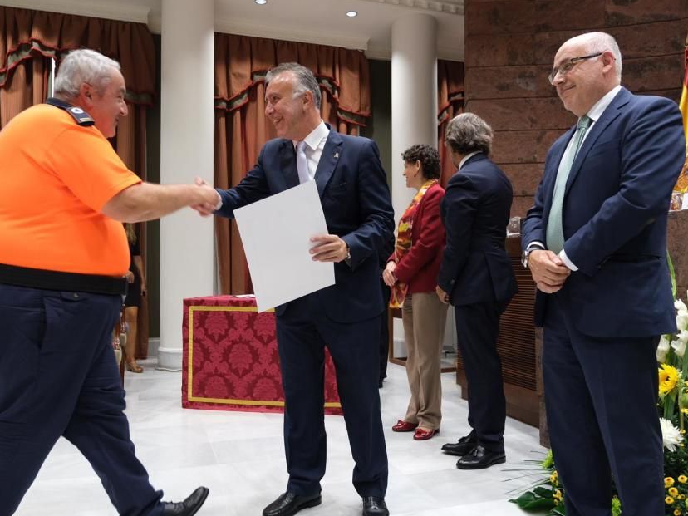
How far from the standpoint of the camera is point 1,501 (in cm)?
143

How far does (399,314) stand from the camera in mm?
4946

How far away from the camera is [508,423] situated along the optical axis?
127 inches

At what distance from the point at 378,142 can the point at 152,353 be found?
3.20m

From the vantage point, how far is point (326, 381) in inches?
137

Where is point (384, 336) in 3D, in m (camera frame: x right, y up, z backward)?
(0.28, -0.54, -4.23)

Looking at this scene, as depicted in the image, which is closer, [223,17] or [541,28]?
[541,28]

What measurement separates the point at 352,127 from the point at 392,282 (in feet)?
12.6

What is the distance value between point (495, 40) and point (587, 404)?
4114mm

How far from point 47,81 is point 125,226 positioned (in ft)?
5.03

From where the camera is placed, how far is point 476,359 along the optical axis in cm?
256

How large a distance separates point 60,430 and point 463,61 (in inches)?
251

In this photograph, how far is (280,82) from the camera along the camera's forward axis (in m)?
1.87

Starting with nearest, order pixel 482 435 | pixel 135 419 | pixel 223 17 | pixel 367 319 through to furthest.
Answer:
pixel 367 319 → pixel 482 435 → pixel 135 419 → pixel 223 17

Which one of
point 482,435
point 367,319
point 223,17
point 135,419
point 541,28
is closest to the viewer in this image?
point 367,319

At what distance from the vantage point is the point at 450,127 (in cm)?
269

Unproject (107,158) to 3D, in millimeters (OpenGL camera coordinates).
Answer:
(-552, 233, -1416)

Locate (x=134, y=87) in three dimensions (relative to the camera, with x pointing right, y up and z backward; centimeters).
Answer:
(-195, 158, -565)

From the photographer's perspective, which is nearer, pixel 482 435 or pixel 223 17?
pixel 482 435

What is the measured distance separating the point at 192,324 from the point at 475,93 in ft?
9.76

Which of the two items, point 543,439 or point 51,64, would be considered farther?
point 51,64

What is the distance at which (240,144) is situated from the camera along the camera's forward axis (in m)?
5.98

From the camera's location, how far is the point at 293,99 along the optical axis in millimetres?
1867
